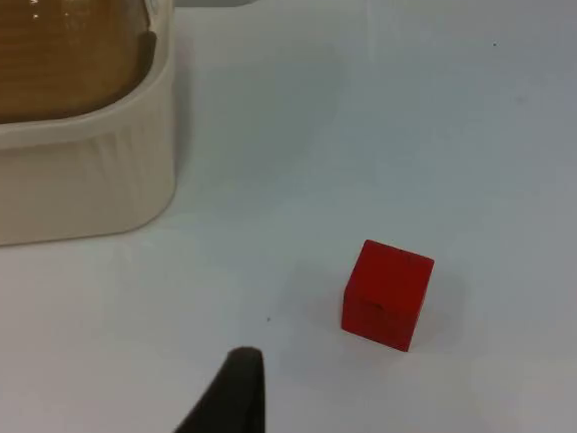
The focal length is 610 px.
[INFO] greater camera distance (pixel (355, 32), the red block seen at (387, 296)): pixel (355, 32)
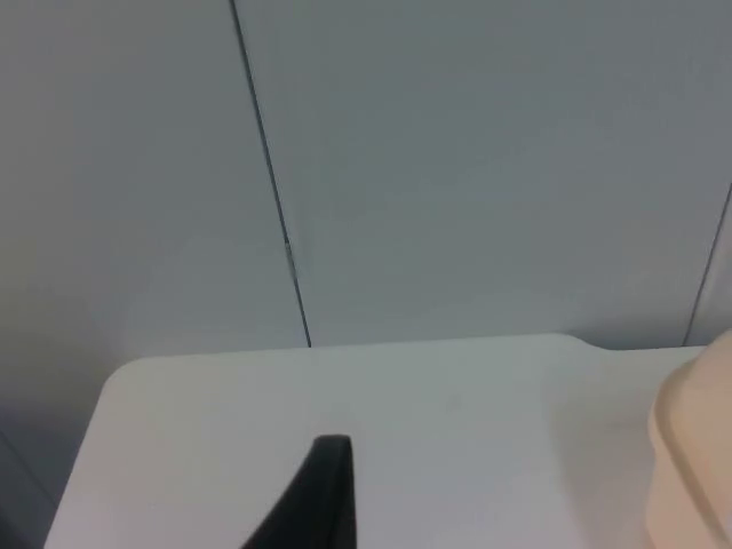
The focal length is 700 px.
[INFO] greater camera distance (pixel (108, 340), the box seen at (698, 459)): pixel (108, 340)
